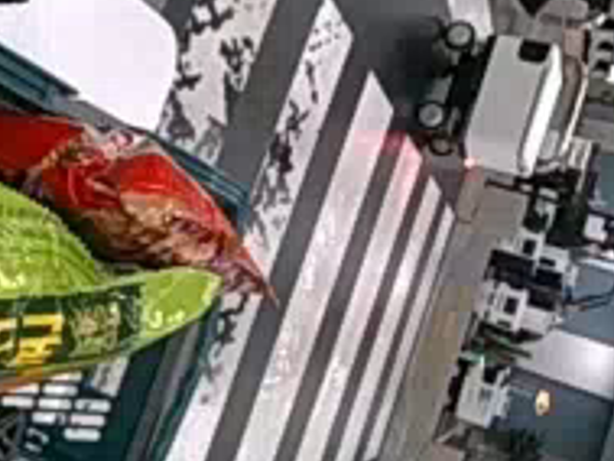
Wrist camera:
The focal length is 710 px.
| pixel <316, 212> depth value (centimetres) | 316 |
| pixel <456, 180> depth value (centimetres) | 600 |
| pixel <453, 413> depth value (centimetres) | 885 |
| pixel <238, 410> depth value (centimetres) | 300 |
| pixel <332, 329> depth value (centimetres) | 392 |
